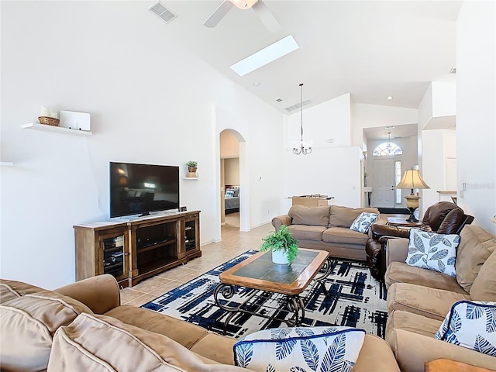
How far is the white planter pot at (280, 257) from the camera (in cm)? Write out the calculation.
Edges: (271, 256), (288, 256)
Actual size ≈ 17.0 cm
Size in pixels = 288 - 271 = 17 px
Focal length ≈ 270 px
Depth = focal length * actual size / size in pixels = 270 * 17.0 / 17 = 270.0 cm
